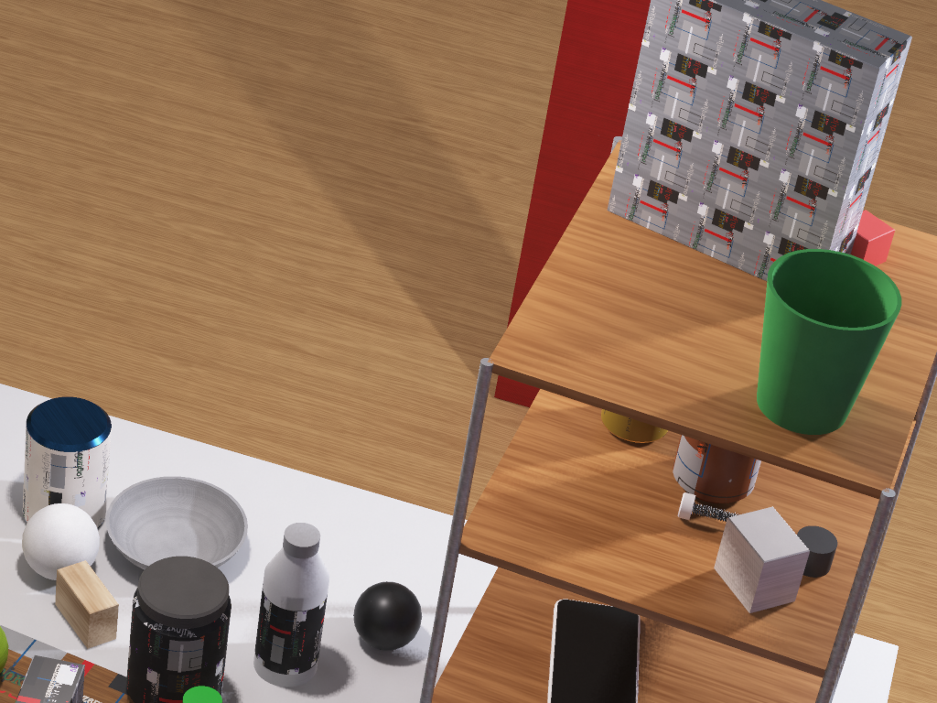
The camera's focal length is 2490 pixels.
[request] does the cylinder at (x=818, y=549) exceed 1 m in distance from the camera
Answer yes or no.
[reply] yes
[request] does the ball at (x=59, y=539) exceed 3.8 m in distance from the camera
Answer yes or no.
[reply] no
[request] does the box at (x=756, y=126) exceed 0.7 m in distance from the camera
Answer yes or no.
[reply] yes
[request] does the cup at (x=814, y=353) exceed 0.7 m in distance from the camera
Answer yes or no.
[reply] yes
